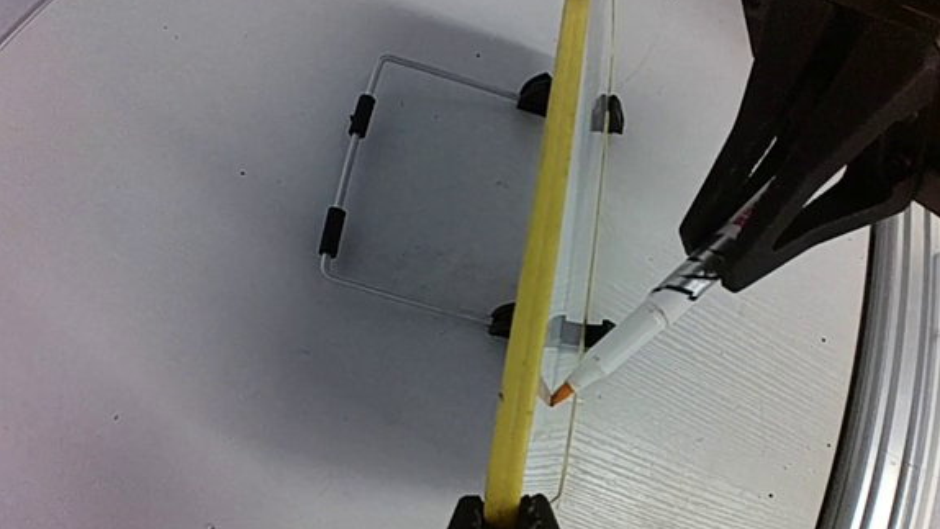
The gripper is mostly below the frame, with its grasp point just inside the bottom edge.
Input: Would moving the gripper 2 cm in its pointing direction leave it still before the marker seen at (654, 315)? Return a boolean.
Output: True
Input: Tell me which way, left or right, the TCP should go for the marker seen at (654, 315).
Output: Right
